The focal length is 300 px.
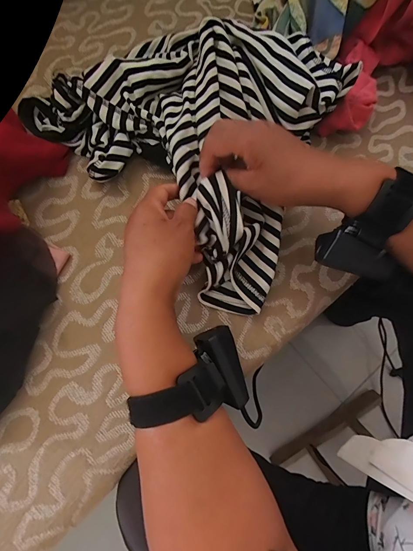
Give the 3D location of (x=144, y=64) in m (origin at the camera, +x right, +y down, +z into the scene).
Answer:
(-0.071, -0.241, 0.346)

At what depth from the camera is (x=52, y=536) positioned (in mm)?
301

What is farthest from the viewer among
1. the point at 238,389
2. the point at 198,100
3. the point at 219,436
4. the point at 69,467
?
the point at 198,100

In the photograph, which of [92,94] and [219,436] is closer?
[219,436]

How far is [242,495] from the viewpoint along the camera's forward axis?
0.672 feet

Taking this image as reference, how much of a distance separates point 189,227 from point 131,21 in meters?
0.380

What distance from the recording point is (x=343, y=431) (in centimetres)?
69.2

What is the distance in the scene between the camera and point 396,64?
45.2 cm

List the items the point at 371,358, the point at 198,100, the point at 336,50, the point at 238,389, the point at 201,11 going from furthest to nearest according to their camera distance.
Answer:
the point at 371,358, the point at 201,11, the point at 336,50, the point at 198,100, the point at 238,389

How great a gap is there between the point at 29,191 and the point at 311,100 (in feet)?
1.146

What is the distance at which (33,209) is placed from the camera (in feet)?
1.197

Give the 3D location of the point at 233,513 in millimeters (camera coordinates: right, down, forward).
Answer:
(18, 154, 196)

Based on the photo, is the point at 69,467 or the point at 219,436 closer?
the point at 219,436

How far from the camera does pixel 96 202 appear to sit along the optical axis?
0.368 metres

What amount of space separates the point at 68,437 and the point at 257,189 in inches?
12.21

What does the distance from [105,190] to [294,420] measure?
70.1cm

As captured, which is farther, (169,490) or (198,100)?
(198,100)

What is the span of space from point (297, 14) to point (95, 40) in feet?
0.933

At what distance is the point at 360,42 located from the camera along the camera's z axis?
414mm

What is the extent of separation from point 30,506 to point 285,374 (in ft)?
2.032

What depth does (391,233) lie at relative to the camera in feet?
0.902

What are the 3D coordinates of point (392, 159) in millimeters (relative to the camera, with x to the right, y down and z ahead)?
(254, -158, 413)

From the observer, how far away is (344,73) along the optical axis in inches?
13.92
